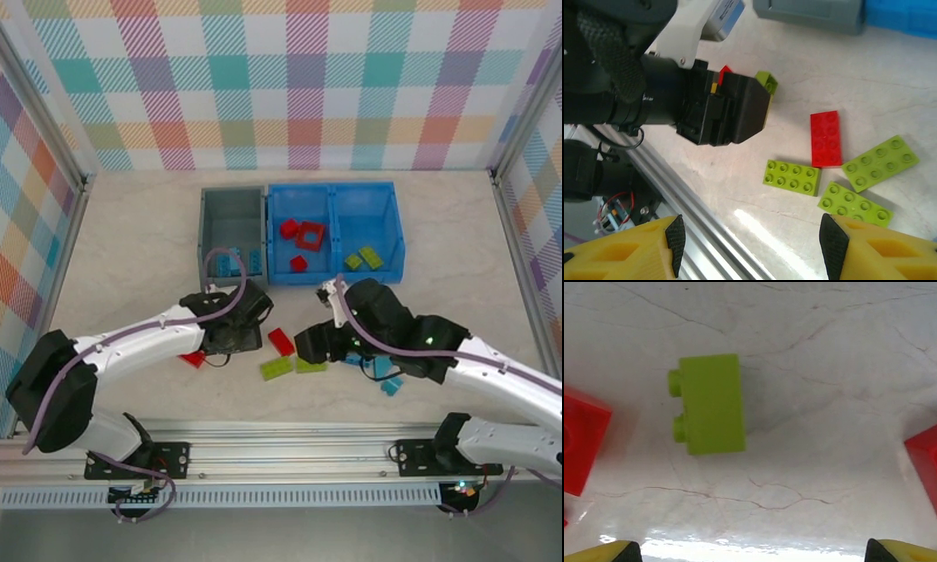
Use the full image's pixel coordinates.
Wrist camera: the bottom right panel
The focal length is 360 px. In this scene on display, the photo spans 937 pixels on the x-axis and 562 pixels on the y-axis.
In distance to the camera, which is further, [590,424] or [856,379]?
[856,379]

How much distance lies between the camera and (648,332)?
0.14 meters

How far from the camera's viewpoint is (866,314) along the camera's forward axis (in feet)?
0.47

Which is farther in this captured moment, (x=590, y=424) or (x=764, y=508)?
(x=764, y=508)

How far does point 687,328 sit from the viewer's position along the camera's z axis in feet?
0.46

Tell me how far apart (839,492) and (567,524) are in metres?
0.11

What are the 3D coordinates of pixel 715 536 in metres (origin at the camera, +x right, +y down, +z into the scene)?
(-0.015, 0.049, 0.150)

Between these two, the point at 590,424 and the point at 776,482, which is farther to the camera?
the point at 776,482

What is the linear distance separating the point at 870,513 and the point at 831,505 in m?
0.02

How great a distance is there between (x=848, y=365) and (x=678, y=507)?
0.09 m

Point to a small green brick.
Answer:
(709, 404)

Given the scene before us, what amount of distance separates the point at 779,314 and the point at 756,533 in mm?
92

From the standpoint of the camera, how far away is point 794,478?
15.0 centimetres

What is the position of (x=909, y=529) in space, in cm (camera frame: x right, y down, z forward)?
(7.0, 4.7, 15.5)

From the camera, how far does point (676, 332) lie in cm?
14.1

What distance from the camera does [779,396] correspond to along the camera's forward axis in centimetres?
14.6

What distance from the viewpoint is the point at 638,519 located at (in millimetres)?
147

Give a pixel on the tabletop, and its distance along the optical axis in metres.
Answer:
(846, 315), 0.144 metres

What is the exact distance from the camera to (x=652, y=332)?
0.14 metres
